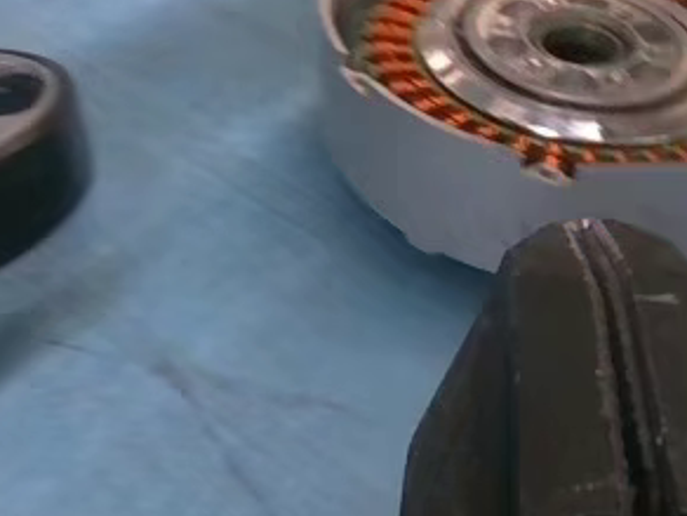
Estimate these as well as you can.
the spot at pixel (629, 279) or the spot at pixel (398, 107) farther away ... The spot at pixel (398, 107).
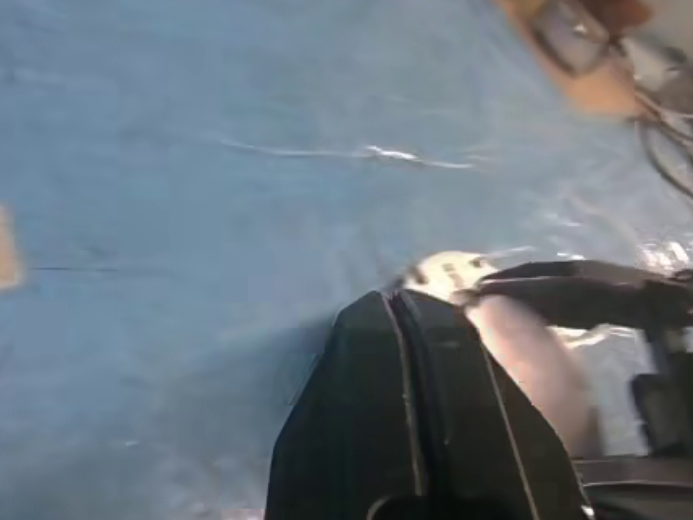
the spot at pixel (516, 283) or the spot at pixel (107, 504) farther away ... The spot at pixel (516, 283).
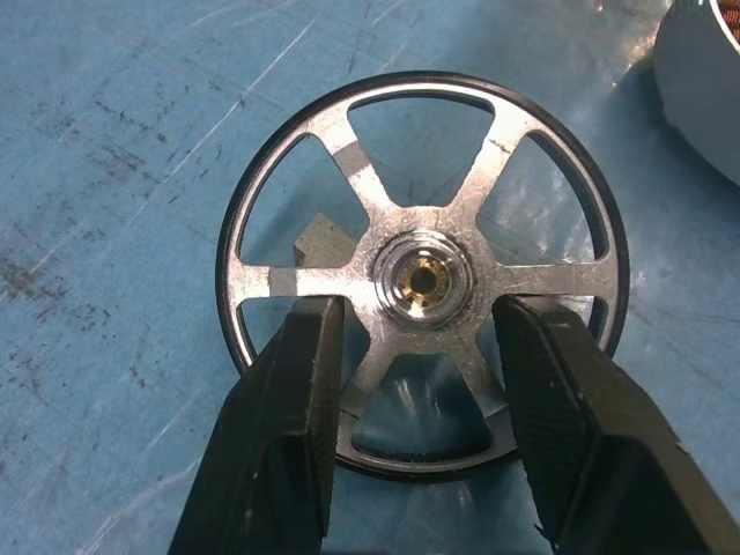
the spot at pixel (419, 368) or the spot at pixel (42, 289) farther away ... The spot at pixel (42, 289).
